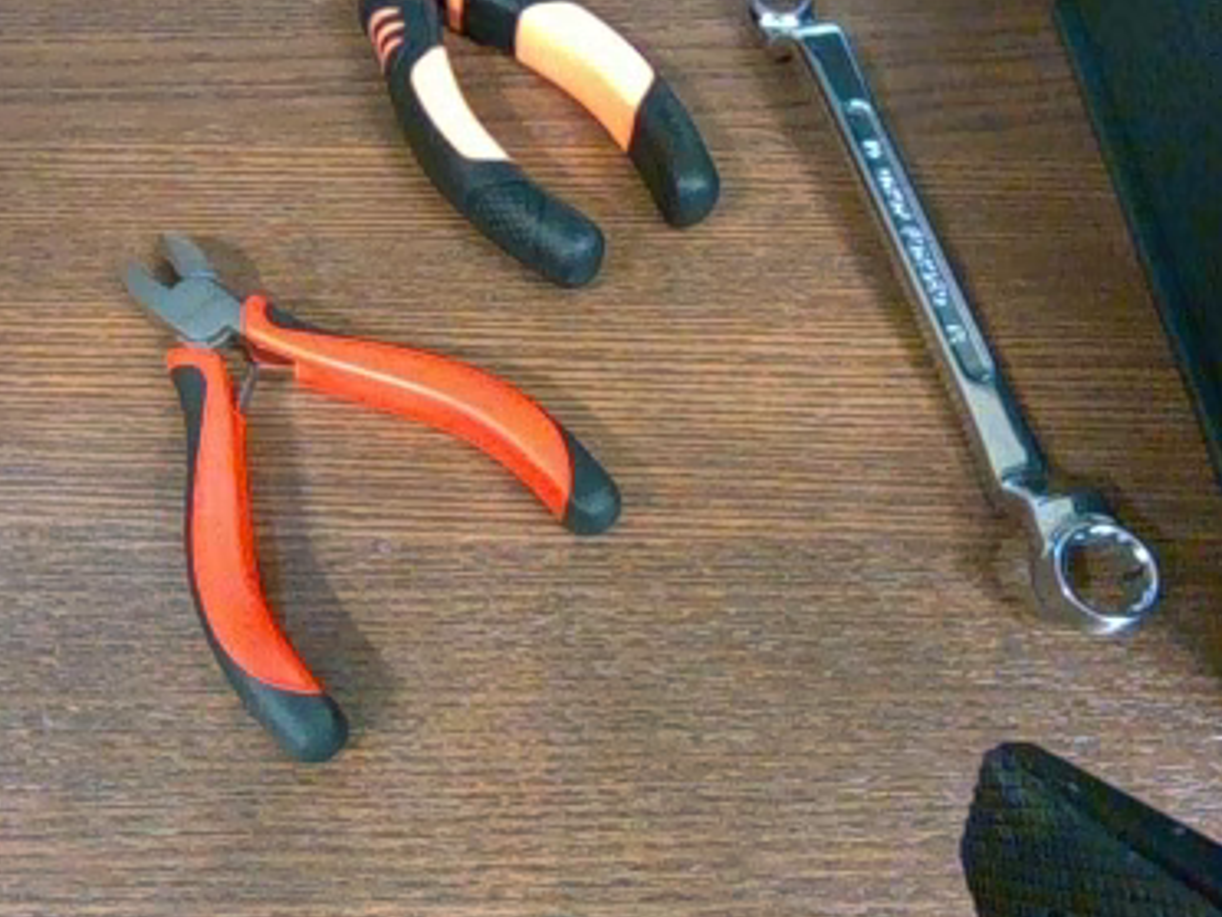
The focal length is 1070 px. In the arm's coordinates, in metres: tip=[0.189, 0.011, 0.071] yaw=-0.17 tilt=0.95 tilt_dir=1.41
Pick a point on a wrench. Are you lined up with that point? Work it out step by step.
Wrench: pixel (1079, 537)
Going straight down, the gripper lands at: (474, 892)
Offset right in the picture ~ 0.107 m
Offset up in the picture ~ 0.057 m
Picture right, in the arm's axes = (cos(yaw), sin(yaw)) = (cos(-0.17), sin(-0.17)) = (0.986, -0.169)
Picture up, in the arm's axes = (-sin(yaw), cos(yaw)) = (0.169, 0.986)
Move = offset right * picture right + offset up * picture up = 0.107 * (0.986, -0.169) + 0.057 * (0.169, 0.986) = (0.115, 0.038) m
New position = tip + move = (0.189, 0.011) + (0.115, 0.038) = (0.304, 0.049) m
Distance to move = sqrt(0.115**2 + 0.038**2) = 0.121 m
Lined up (within 0.02 m)? 0.121 >= 0.02, so no
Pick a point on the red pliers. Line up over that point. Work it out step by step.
Red pliers: pixel (399, 379)
Going straight down, the gripper lands at: (474, 892)
Offset right in the picture ~ -0.014 m
Offset up in the picture ~ 0.087 m
Picture right, in the arm's axes = (cos(yaw), sin(yaw)) = (cos(-0.17), sin(-0.17)) = (0.986, -0.169)
Picture up, in the arm's axes = (-sin(yaw), cos(yaw)) = (0.169, 0.986)
Move = offset right * picture right + offset up * picture up = -0.014 * (0.986, -0.169) + 0.087 * (0.169, 0.986) = (0.001, 0.088) m
New position = tip + move = (0.189, 0.011) + (0.001, 0.088) = (0.190, 0.099) m
Distance to move = sqrt(0.001**2 + 0.088**2) = 0.088 m
Already lined up (within 0.02 m)? 0.088 >= 0.02, so no
